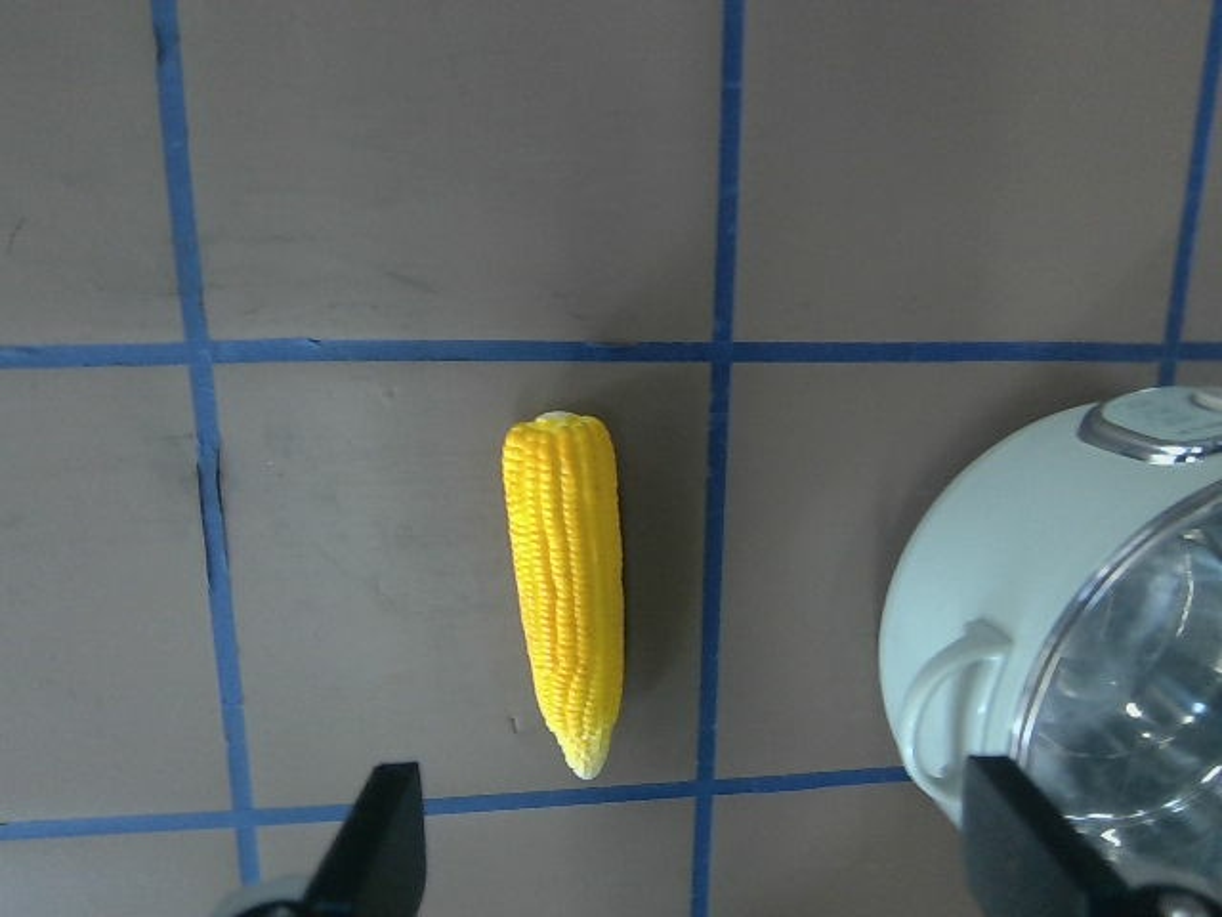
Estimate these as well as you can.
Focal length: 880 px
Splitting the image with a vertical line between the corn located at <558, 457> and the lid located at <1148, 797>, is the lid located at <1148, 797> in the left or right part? Right
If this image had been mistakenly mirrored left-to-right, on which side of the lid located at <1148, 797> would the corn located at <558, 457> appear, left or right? Right
